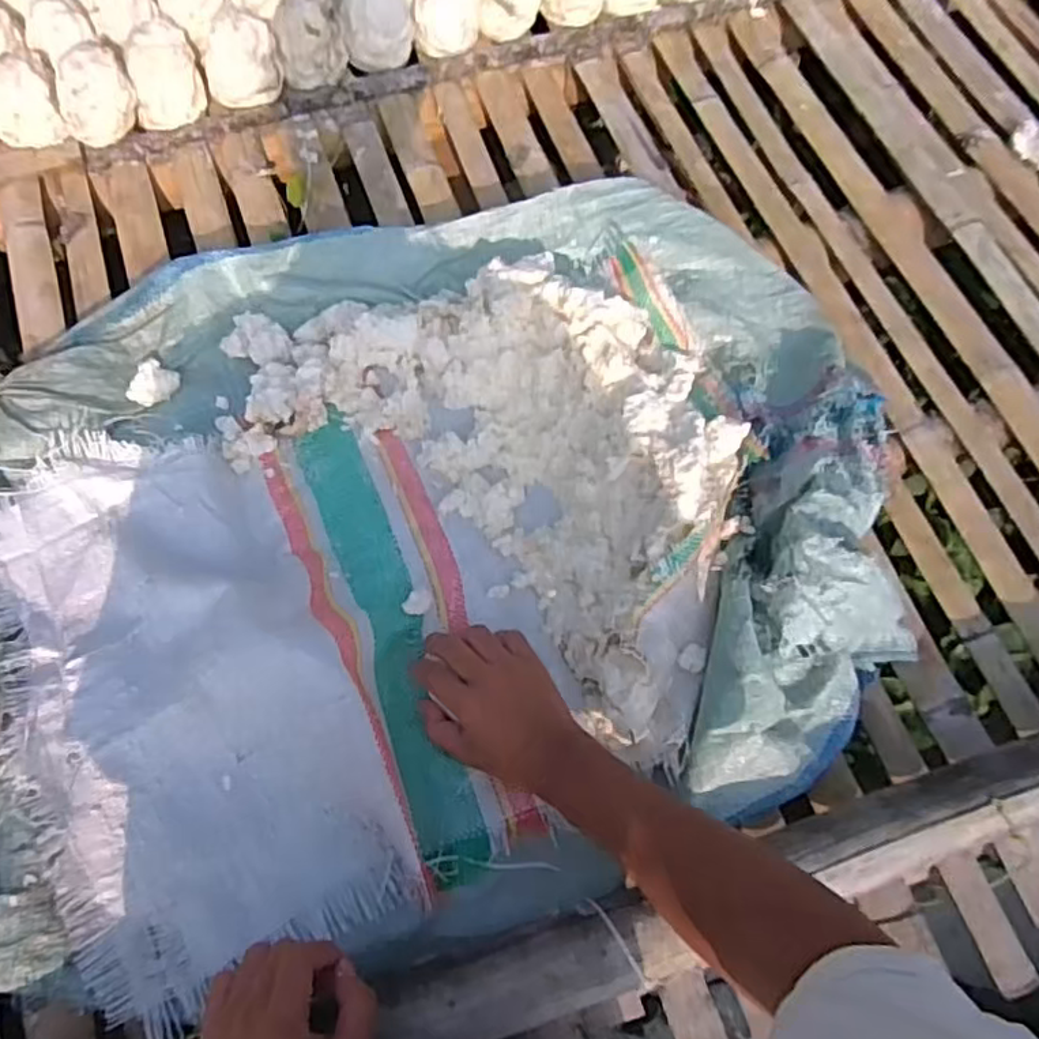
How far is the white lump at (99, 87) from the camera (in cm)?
86.3
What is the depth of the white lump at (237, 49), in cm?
90.4
